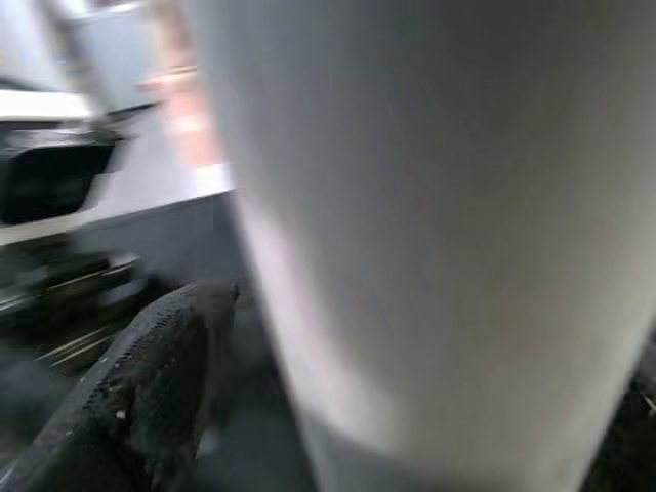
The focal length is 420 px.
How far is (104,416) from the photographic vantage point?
58 mm

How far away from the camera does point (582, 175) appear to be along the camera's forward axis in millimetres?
43

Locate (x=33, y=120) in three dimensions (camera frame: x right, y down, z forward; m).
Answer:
(-0.097, -0.040, 0.135)

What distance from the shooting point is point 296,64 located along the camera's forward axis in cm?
4.0

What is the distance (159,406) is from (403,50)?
0.06m

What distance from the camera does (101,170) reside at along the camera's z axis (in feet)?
0.52

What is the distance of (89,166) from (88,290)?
0.156ft

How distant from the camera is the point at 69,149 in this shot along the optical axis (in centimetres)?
13.9

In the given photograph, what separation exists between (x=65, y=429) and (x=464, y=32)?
2.63 inches

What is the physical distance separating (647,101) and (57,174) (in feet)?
0.54

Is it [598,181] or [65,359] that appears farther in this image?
[65,359]

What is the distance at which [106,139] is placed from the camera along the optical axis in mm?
154

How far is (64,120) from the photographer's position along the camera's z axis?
142mm

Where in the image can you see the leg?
(441, 224)

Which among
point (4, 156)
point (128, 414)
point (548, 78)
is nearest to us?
point (548, 78)

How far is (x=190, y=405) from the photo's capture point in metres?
0.07

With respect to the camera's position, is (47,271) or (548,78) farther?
(47,271)

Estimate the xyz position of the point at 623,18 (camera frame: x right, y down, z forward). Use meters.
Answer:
(0.027, -0.020, 0.037)
